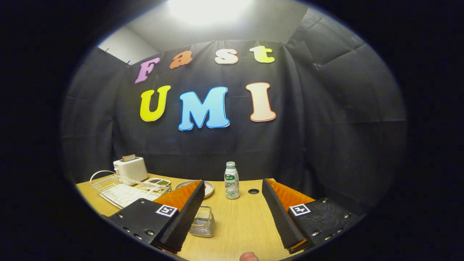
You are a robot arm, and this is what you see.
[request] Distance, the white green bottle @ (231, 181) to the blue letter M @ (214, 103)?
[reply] I'd say 54.4 cm.
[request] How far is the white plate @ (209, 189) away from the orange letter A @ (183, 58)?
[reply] Around 116.7 cm, point to point.
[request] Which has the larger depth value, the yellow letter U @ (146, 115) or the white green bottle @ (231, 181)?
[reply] Looks like the yellow letter U.
